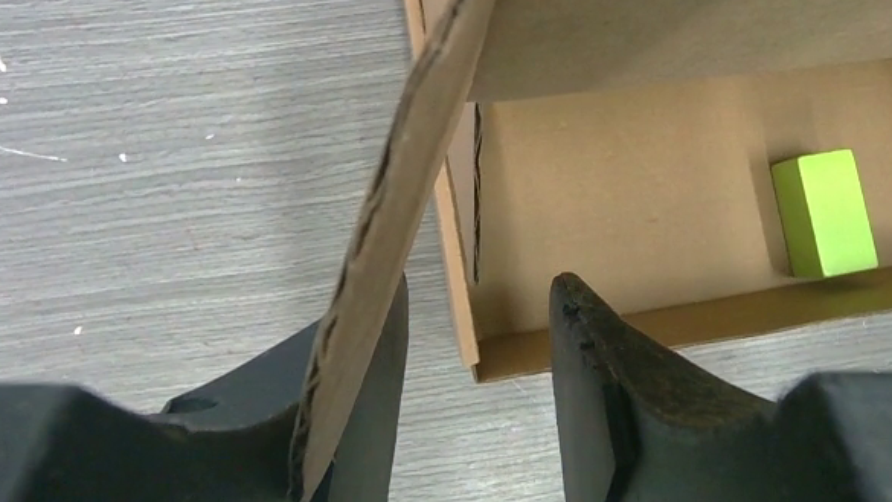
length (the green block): 5.0 centimetres
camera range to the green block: 26.7 centimetres
